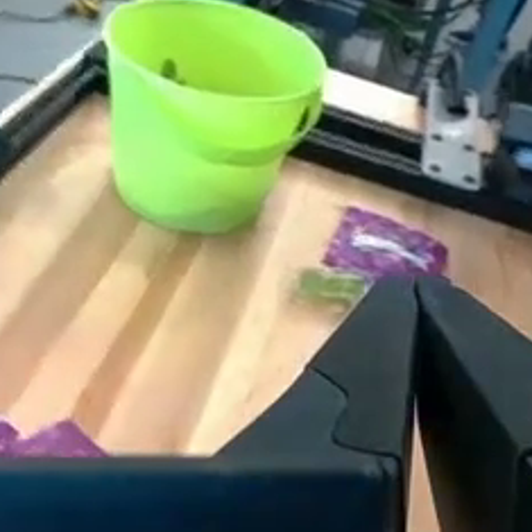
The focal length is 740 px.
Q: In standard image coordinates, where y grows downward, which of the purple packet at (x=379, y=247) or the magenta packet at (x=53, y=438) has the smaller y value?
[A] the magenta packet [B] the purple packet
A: B
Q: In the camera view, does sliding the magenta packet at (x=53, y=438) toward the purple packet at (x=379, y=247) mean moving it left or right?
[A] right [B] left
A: A
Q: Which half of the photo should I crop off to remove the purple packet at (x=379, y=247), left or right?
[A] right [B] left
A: A
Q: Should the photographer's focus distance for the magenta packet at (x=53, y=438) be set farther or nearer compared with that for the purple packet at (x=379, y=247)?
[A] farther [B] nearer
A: B
